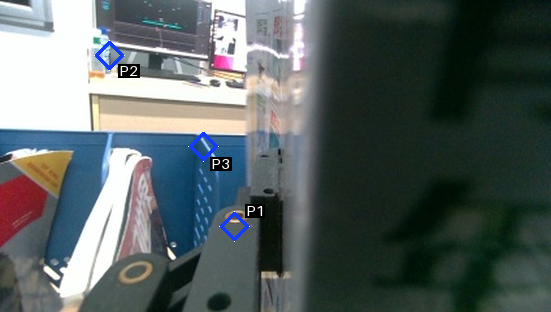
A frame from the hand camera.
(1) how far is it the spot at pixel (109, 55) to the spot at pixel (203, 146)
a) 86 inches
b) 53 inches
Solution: b
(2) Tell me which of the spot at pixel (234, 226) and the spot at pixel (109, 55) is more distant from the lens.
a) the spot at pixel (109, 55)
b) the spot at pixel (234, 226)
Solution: a
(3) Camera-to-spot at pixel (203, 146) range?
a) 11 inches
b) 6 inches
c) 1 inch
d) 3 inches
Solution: a
